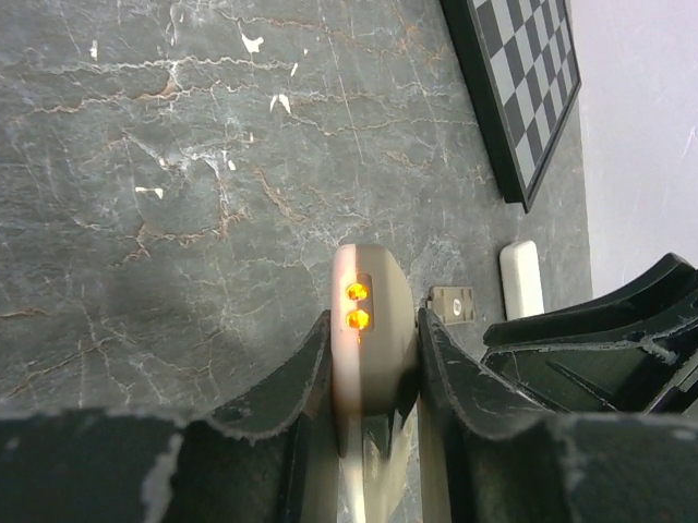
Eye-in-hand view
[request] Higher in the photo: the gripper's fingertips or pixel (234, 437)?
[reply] the gripper's fingertips
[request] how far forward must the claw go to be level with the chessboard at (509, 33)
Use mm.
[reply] about 299 millimetres
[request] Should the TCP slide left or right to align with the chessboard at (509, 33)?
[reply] right
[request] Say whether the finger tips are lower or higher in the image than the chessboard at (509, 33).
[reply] lower
